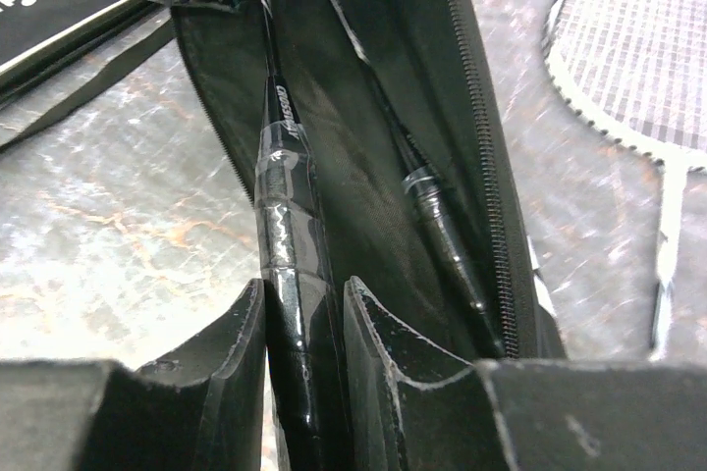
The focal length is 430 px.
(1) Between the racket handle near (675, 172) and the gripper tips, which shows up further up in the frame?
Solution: the racket handle near (675, 172)
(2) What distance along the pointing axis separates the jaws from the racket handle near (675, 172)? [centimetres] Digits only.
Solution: 12.0
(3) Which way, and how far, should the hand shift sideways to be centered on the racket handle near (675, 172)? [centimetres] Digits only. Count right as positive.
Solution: 23.3
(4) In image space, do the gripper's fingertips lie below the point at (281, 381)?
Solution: no
